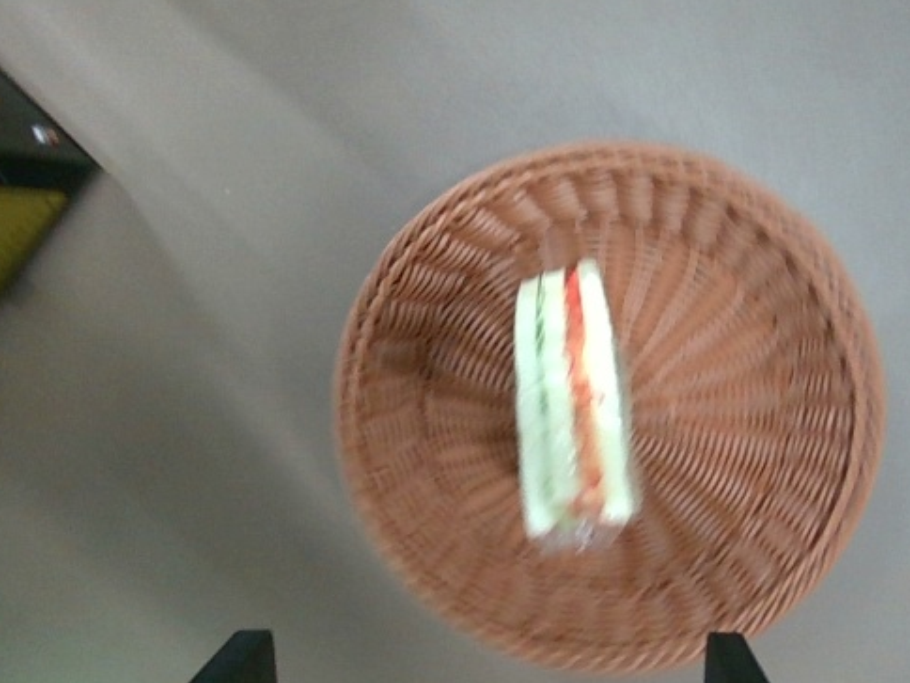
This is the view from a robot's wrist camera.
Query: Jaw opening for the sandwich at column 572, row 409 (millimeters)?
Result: about 55 mm
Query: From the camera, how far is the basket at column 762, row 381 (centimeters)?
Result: about 42 cm
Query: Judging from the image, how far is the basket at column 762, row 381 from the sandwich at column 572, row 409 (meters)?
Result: about 0.13 m
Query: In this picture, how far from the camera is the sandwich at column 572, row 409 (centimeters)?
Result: about 35 cm
